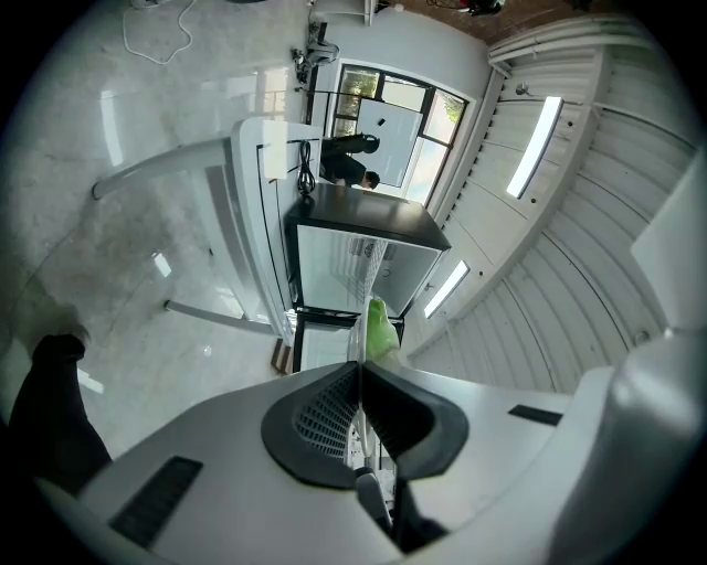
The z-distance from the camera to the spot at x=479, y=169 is 206 centimetres.
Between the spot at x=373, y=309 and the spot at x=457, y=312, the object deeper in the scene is the spot at x=457, y=312.
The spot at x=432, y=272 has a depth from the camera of 52 centimetres.
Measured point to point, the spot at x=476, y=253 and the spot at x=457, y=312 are 94 centimetres apart.
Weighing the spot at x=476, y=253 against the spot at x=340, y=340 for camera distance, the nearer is the spot at x=340, y=340.
